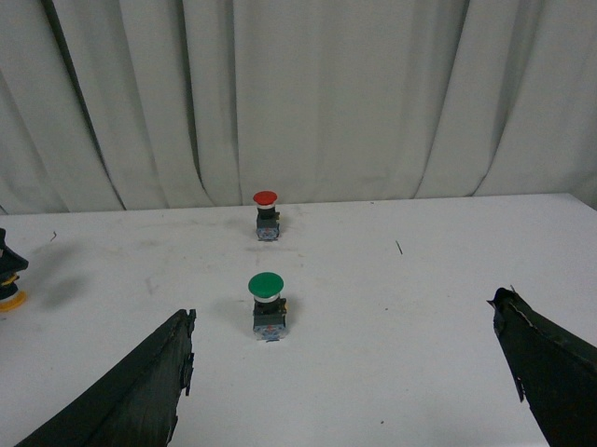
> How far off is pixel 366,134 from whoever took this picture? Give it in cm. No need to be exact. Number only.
63
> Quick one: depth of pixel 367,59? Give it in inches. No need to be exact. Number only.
22
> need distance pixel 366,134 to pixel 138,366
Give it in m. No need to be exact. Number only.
0.60
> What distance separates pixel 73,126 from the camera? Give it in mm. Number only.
603
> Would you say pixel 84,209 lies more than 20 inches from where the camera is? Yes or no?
Yes.
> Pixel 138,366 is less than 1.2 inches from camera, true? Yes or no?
No.
